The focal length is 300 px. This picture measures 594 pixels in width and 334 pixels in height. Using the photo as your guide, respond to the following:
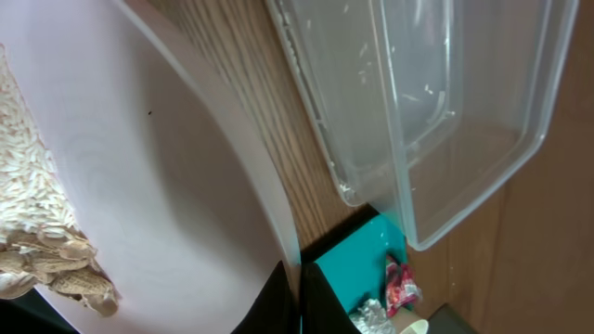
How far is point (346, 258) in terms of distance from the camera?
38.3 cm

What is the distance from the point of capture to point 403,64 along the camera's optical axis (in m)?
0.295

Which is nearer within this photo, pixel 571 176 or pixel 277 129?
pixel 277 129

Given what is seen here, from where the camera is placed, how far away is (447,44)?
0.315 m

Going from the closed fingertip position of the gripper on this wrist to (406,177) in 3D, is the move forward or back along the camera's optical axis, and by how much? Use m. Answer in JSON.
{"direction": "forward", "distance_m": 0.108}

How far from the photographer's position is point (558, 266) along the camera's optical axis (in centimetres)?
56.7

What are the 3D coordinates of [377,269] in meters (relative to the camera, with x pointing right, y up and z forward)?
(0.114, -0.147, 0.436)

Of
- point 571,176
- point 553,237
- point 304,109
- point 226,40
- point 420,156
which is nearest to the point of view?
point 226,40

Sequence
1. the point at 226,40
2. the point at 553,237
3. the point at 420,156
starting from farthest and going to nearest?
1. the point at 553,237
2. the point at 420,156
3. the point at 226,40

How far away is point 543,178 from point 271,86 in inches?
20.08

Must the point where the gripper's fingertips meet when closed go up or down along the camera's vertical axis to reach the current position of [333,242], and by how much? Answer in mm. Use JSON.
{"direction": "down", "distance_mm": 54}

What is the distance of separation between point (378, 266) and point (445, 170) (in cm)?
18.4

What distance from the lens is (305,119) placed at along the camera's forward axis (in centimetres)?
26.6

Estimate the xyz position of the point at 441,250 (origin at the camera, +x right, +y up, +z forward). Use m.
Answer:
(0.254, -0.146, 0.533)

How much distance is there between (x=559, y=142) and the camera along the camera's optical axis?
0.446 metres

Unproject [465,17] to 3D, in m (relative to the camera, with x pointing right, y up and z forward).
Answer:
(0.163, 0.147, 0.291)

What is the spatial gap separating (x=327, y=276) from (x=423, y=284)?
27.9cm

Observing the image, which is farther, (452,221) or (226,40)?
(452,221)

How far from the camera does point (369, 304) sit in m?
0.442

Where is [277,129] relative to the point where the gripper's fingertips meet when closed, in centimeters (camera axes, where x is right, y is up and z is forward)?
(-1.7, 6.6, 16.0)

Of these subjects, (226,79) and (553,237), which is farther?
(553,237)

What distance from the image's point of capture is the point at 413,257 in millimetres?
489

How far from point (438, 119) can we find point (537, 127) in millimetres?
101

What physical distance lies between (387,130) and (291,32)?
104mm

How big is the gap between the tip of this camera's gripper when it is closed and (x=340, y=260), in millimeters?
297

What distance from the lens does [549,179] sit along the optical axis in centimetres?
48.9

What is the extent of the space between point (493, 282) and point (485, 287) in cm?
2.7
